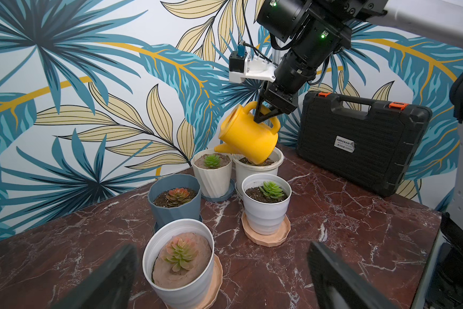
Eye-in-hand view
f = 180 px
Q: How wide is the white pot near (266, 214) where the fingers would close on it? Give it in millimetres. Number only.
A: 110
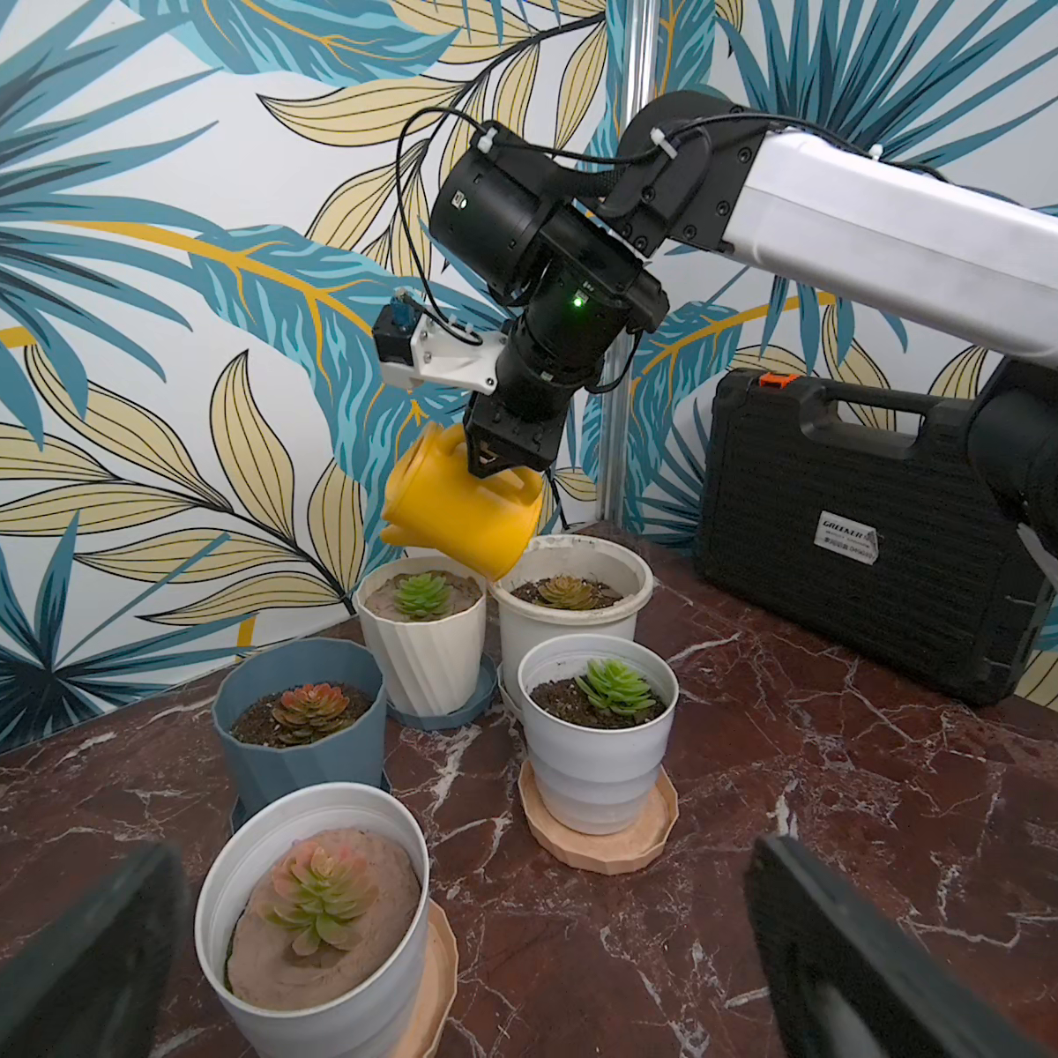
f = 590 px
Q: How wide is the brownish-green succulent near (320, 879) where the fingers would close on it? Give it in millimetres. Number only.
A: 53
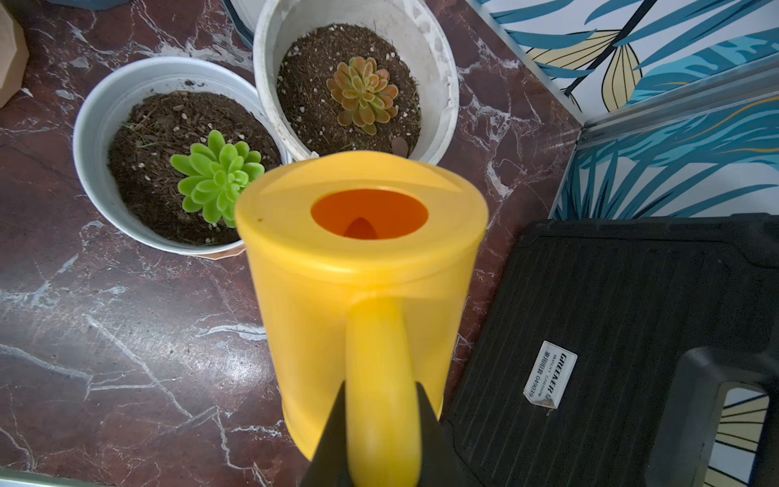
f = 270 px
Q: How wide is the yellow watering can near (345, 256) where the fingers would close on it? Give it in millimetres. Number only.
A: 74
